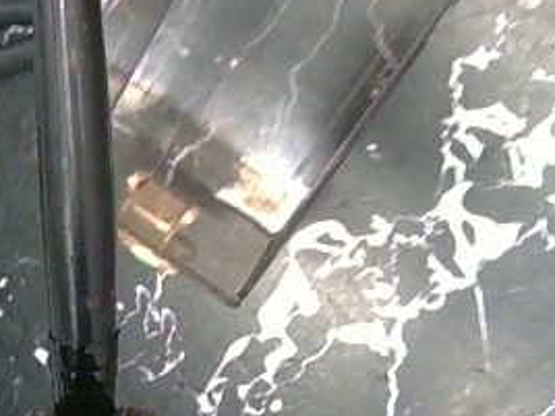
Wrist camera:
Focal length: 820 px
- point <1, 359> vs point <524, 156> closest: Point <524, 156>.
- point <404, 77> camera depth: 28 cm.
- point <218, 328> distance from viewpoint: 31 cm.
